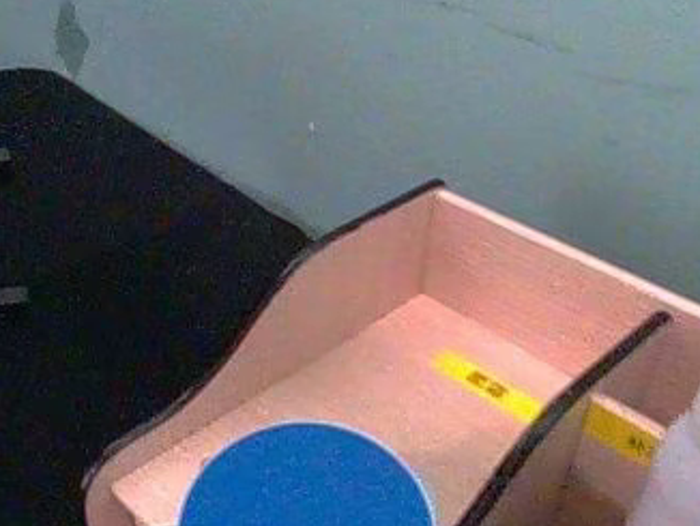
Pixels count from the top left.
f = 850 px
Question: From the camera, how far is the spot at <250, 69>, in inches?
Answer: 22.9

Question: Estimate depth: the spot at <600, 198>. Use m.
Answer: 0.412

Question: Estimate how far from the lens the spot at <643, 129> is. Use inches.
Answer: 15.1

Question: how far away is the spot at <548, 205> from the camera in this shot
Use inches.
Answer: 17.1

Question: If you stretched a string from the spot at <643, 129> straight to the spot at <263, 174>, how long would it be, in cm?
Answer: 30.3

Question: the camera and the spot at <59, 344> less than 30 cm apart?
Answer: no

